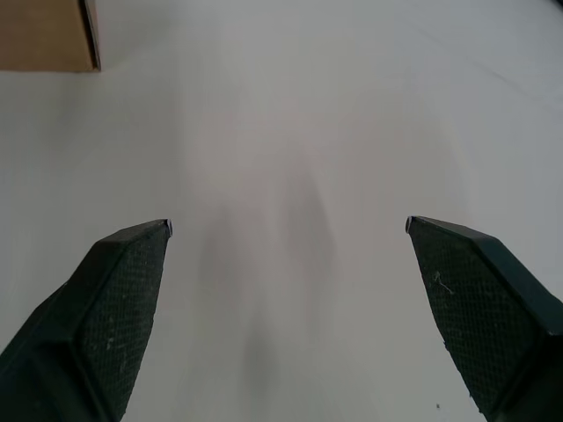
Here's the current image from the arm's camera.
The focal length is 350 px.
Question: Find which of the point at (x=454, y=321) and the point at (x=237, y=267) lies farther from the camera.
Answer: The point at (x=237, y=267).

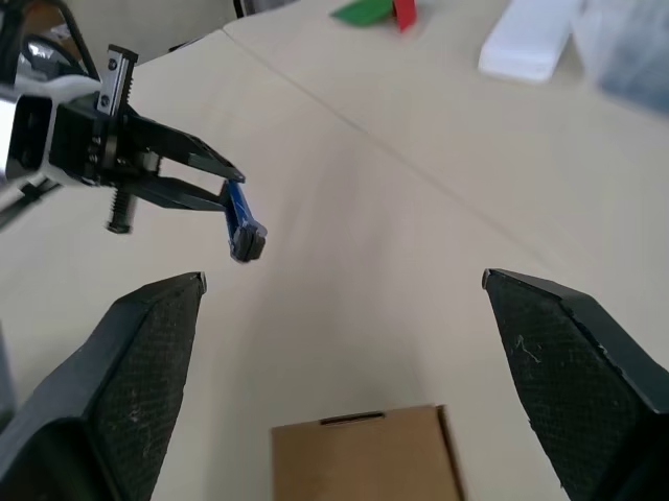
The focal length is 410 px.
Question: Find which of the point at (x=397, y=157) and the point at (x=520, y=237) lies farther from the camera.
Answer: The point at (x=397, y=157).

